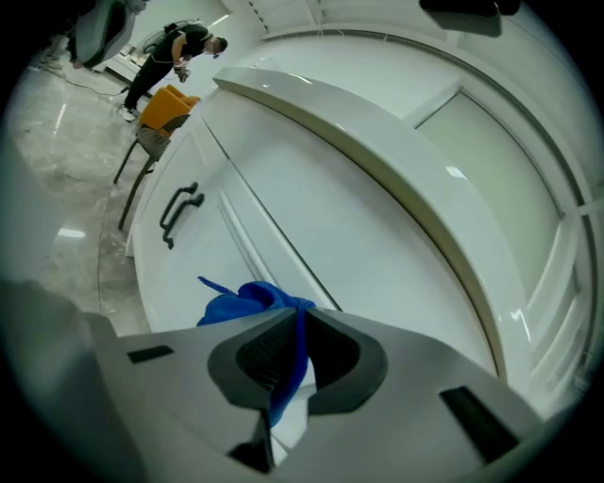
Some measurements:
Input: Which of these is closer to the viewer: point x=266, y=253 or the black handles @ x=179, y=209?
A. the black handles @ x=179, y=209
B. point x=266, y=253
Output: B.
